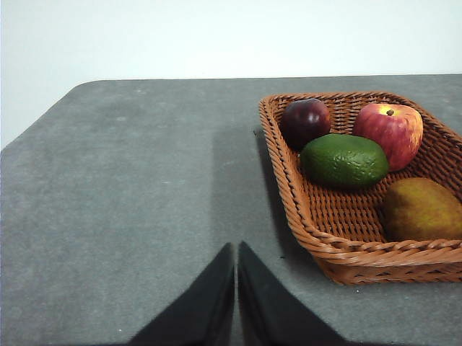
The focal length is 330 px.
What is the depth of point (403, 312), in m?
0.23
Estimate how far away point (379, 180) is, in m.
0.32
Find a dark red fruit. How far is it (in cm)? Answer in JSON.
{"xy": [304, 121], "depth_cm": 37.8}
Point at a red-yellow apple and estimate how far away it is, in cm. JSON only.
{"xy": [390, 130], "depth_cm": 33.3}
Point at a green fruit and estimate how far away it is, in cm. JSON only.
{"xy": [344, 161], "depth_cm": 30.9}
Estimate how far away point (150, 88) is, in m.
0.65
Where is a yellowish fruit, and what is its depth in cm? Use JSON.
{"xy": [422, 209], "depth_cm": 25.0}
